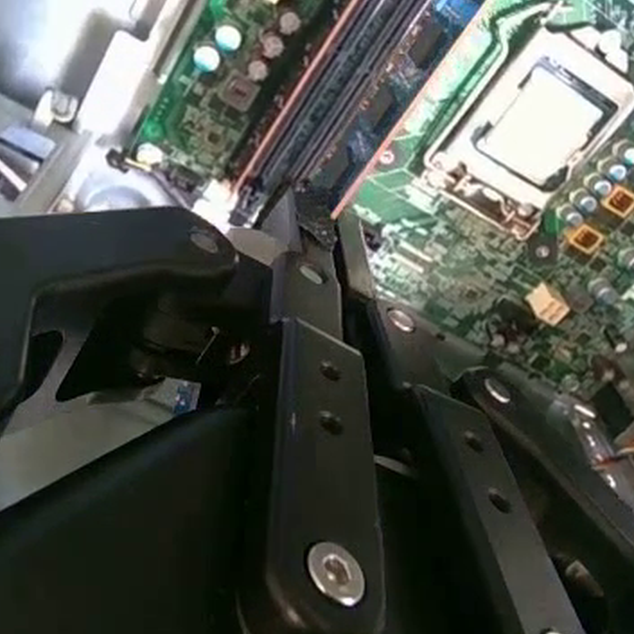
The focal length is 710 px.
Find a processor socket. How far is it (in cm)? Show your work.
Pixel: (557, 103)
Opposite edges: (466, 207), (599, 45)
Size in the image = sqrt((599 - 466)^2 + (207 - 45)^2) = 210 px
Real size ≈ 7.0 cm
Depth = focal length * real size / size in the image = 710 * 7.0 / 210 = 23.7 cm
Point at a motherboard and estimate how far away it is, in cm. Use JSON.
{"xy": [593, 153], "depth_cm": 24.9}
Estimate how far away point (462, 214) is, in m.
0.268
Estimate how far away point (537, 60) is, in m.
0.234
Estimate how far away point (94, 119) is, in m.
0.252
